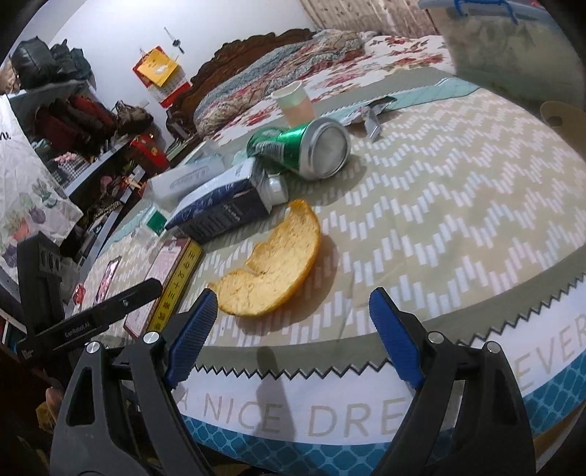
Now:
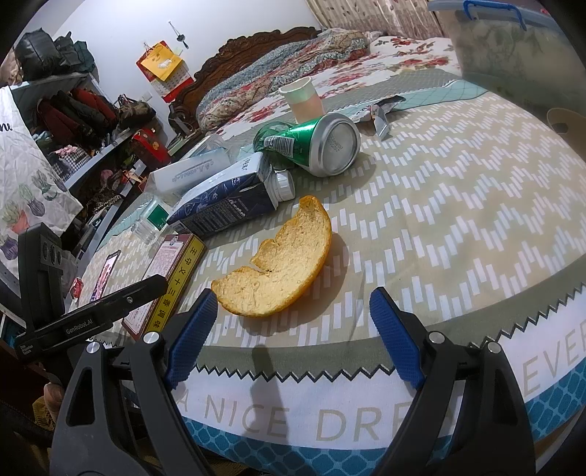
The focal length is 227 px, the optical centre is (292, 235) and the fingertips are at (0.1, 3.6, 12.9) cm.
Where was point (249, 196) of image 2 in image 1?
[243, 201]
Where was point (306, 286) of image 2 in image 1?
[296, 287]
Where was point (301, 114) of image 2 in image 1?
[293, 118]
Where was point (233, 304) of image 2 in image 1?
[228, 305]
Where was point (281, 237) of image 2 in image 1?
[274, 240]
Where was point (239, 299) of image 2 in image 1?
[234, 300]
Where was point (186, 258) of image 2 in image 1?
[185, 262]
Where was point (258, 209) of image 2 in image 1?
[252, 213]
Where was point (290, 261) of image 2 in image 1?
[283, 263]
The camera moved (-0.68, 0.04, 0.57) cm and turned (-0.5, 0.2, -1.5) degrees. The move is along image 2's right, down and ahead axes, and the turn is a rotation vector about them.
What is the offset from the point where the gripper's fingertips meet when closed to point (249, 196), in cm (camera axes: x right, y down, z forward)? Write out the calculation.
In image 1: (243, 201)
Lens distortion: small
Without the rotation = (243, 201) rotated by (0.5, -0.2, 1.5) degrees = (243, 198)
Parallax in x = 243 - 249 = -6 px, too small to triangulate
Depth: about 19.0 cm
Right of the camera = (x - centre x) * depth / focal length = (249 - 292) * 19.0 / 227 = -3.6 cm
Down from the camera = (y - centre y) * depth / focal length = (196 - 235) * 19.0 / 227 = -3.3 cm
From the fingertips = (right, down, depth) - fingertips = (-3.6, -3.3, 19.0) - (0.1, 3.6, 12.9) = (-3.7, -6.9, 6.1) cm
Between the fingers? no
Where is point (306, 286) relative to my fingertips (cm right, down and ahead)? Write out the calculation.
In image 1: (296, 287)
Lens distortion: small
Without the rotation = (296, 287) rotated by (0.5, -0.2, 1.5) degrees = (294, 285)
Parallax in x = 294 - 306 = -12 px
Pixels from centre = 294 - 292 = 2 px
Depth = (focal length * move right - pixels from centre * move ahead) / parallax = (227 * (-0.68) - 2 * 0.57) / (-12) = (-154.36 - 1.14) / (-12) = -155.5 / (-12) = 13.0 cm
Right of the camera = (x - centre x) * depth / focal length = (306 - 292) * 13.0 / 227 = 0.8 cm
Down from the camera = (y - centre y) * depth / focal length = (286 - 235) * 13.0 / 227 = 2.9 cm
From the fingertips = (right, down, depth) - fingertips = (0.8, 2.9, 13.0) - (0.1, 3.6, 12.9) = (0.7, -0.7, 0.1) cm
Between the fingers? yes
